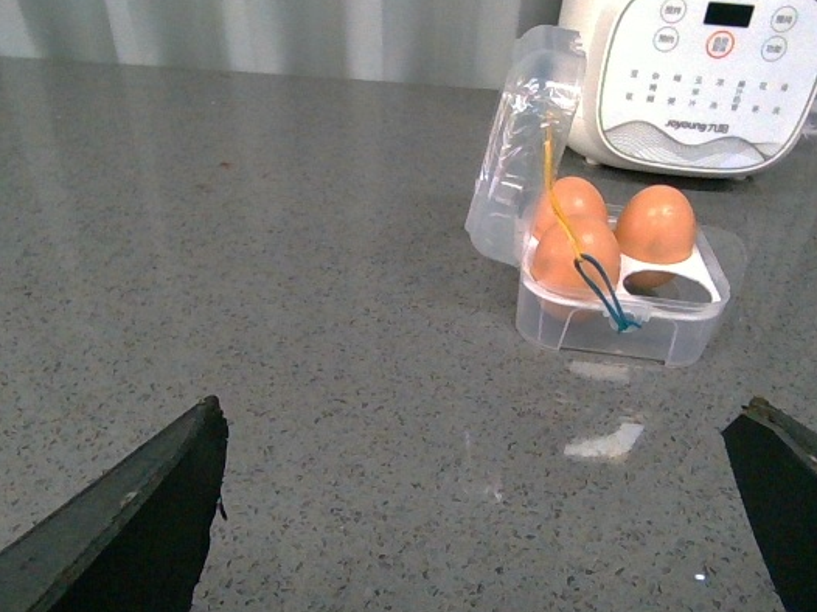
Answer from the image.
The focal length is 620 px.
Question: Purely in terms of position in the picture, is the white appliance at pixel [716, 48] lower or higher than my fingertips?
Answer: higher

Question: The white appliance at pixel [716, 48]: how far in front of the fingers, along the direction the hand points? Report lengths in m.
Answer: about 0.394 m

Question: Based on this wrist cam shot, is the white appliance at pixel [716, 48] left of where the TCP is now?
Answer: no

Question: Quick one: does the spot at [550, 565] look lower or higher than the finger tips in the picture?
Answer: lower

